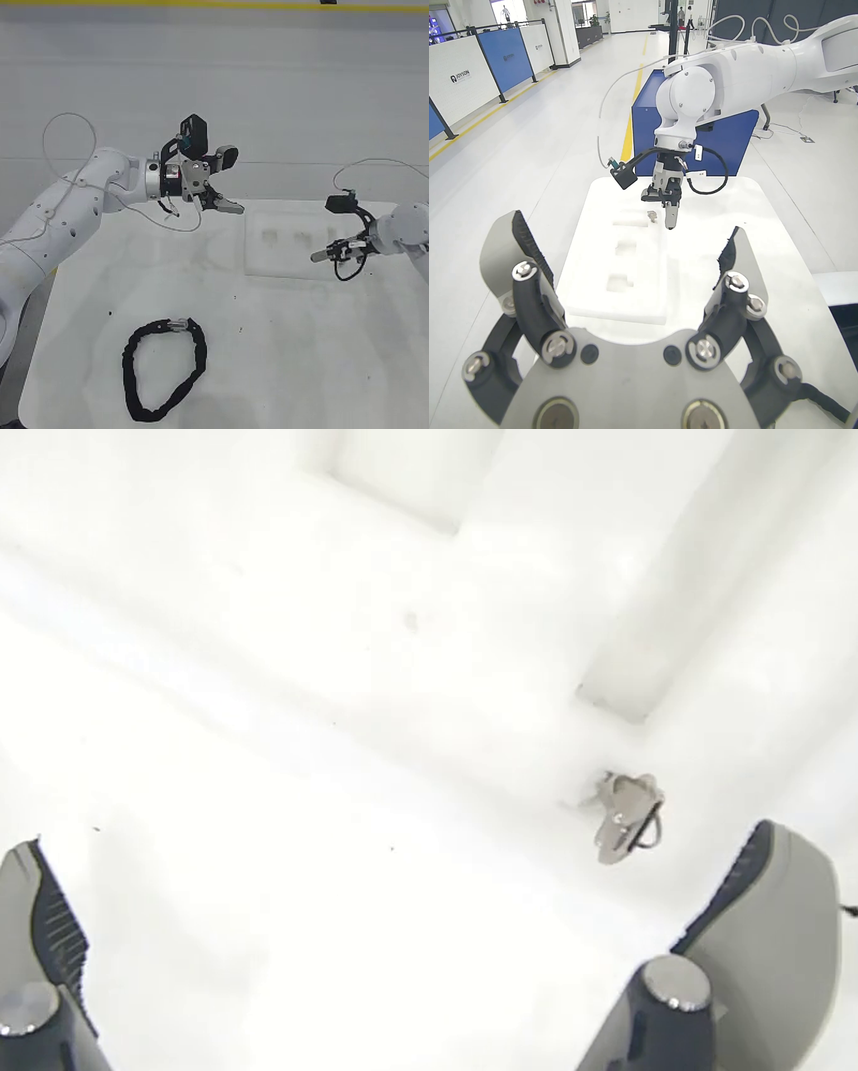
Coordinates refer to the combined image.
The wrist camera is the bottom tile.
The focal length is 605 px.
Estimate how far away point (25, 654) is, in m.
0.26
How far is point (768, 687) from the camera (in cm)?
13.8
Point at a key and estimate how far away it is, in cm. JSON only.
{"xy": [625, 803], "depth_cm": 15.7}
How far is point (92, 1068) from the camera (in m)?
0.08
